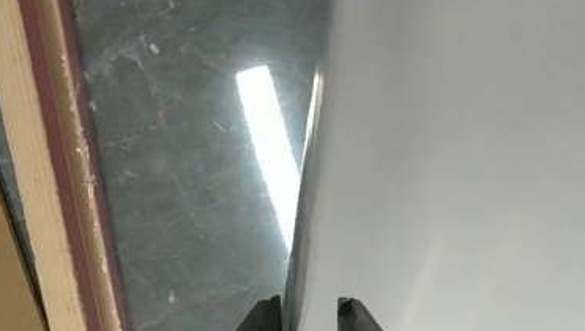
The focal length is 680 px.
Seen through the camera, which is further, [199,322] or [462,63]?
[199,322]

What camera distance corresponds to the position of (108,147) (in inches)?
9.59

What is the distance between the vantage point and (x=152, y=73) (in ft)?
0.763

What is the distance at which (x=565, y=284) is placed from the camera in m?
0.213

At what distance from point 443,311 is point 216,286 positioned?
0.267 ft

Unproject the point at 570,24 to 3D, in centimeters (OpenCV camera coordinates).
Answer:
(7.9, -4.0, 19.6)

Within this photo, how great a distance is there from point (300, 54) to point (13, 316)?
15.8 cm

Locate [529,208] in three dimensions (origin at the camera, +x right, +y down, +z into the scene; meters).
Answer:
(0.074, 0.014, 0.211)

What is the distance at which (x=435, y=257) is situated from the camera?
222 millimetres

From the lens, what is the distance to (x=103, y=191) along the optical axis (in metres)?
0.248

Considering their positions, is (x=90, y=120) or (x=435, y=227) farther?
(x=90, y=120)

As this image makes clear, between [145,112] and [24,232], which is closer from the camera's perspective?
[145,112]

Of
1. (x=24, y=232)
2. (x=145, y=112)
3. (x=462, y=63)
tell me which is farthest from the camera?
(x=24, y=232)

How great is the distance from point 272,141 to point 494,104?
0.072 meters

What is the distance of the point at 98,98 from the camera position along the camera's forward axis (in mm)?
240

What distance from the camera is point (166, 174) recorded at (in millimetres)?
240

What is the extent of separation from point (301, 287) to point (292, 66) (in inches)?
2.98

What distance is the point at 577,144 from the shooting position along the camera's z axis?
7.98 inches

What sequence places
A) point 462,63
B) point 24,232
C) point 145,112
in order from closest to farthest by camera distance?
point 462,63 < point 145,112 < point 24,232

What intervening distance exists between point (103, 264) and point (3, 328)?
5.9 cm

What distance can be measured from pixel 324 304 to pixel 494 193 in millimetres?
70

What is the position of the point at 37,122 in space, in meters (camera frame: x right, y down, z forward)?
(-0.083, -0.014, 0.228)

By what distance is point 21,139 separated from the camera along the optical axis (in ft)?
0.756
